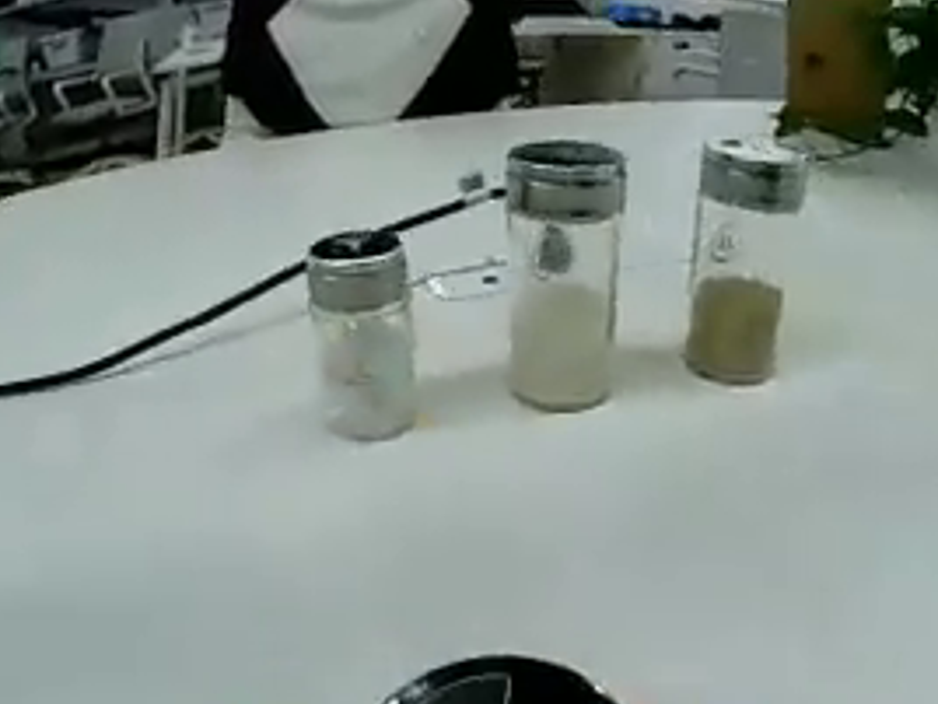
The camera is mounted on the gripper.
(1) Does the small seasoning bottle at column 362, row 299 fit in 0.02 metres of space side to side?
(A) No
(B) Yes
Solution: A
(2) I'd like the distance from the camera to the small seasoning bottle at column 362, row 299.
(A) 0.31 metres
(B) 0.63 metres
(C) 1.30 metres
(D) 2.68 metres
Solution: A
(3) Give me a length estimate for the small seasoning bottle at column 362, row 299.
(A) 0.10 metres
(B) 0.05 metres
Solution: A
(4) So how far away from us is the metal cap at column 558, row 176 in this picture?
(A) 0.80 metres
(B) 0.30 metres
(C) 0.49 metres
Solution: B
